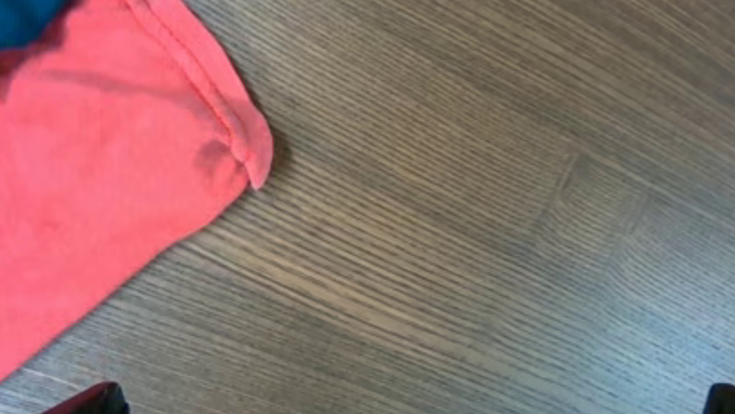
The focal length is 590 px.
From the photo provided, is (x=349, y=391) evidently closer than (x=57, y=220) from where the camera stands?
No

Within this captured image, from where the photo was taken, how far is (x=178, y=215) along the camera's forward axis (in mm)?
198

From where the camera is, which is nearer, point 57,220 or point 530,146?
point 57,220

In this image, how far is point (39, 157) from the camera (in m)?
0.192

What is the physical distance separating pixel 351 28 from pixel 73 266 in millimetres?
121

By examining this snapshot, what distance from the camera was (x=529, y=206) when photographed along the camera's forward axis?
0.224 m

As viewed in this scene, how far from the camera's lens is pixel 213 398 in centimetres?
21.2

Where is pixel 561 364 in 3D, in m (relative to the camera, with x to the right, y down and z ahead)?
(0.079, 0.064, 0.232)

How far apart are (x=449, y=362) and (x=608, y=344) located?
69 mm

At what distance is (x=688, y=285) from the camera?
238 millimetres

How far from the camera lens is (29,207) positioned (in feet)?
0.636

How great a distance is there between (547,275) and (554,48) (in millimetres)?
88

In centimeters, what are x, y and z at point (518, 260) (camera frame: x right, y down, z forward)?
(5.9, 2.1, 22.6)

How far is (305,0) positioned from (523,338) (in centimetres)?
15.0

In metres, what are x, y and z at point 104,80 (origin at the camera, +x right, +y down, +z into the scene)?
(-0.080, -0.039, 0.188)

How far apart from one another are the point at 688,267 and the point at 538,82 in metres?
0.103

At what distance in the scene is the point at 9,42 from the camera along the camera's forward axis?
179 mm

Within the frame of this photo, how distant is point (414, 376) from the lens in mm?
223

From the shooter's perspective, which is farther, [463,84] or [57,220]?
[463,84]

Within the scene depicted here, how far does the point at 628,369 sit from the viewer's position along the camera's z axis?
23.7cm

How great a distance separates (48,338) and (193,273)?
1.88 inches
